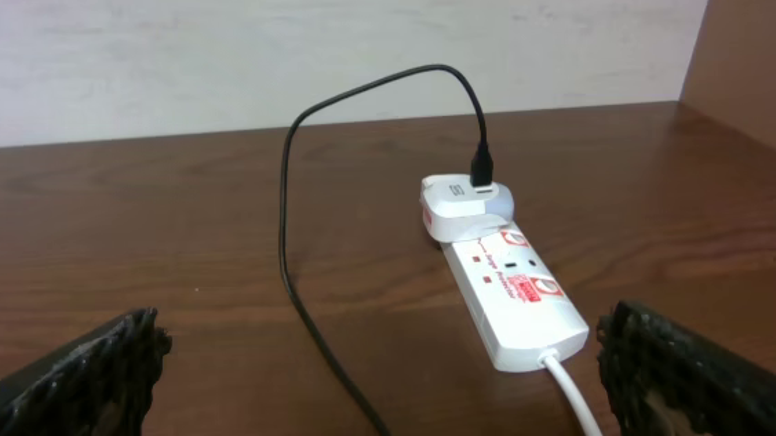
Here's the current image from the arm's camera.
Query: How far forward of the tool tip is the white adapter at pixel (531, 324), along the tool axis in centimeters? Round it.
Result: ~15 cm
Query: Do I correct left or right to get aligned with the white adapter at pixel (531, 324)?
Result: right
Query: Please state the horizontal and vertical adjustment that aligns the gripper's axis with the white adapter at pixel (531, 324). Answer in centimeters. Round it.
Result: 10 cm right, 12 cm down
